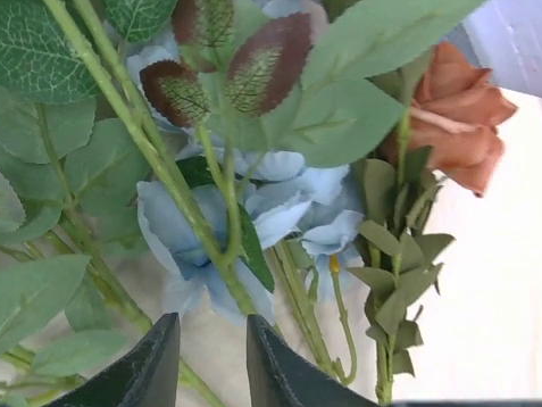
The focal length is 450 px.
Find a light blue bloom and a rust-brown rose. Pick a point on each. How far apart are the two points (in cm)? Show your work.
Light blue bloom: at (173, 240), depth: about 15.4 cm
Rust-brown rose: at (456, 114), depth: about 14.0 cm
Offset across the image: about 10.0 cm
Depth offset = 15.4 - 14.0 = 1.4 cm
Straight-line distance = sqrt(offset across the image^2 + depth offset^2) = sqrt(10.0^2 + 1.4^2) = 10.1 cm
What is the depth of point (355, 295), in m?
0.244
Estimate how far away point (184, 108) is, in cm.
13.4
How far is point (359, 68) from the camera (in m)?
0.128
